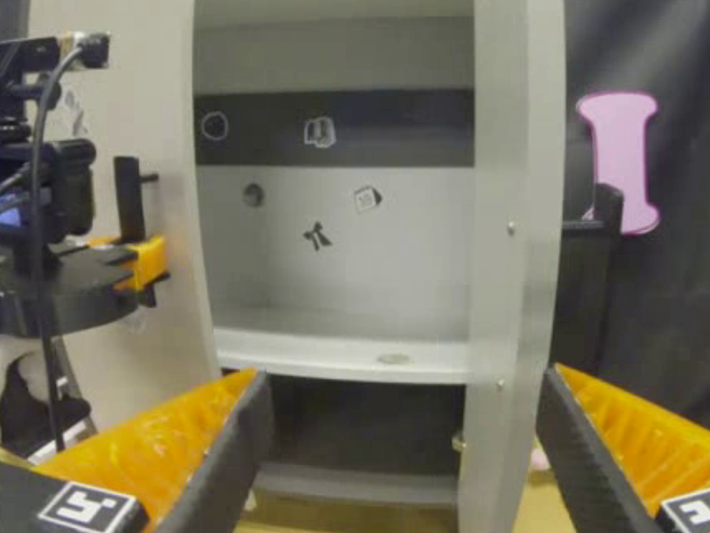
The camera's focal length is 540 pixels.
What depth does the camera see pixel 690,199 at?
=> The camera is 0.911 metres from pixel 690,199.
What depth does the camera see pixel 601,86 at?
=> The camera is 0.870 metres from pixel 601,86.
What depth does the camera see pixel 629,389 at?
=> The camera is 1.096 metres from pixel 629,389.
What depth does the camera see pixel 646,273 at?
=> The camera is 0.986 metres from pixel 646,273.
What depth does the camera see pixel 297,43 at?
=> The camera is 0.713 metres from pixel 297,43.
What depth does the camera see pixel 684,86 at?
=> The camera is 0.832 metres from pixel 684,86.
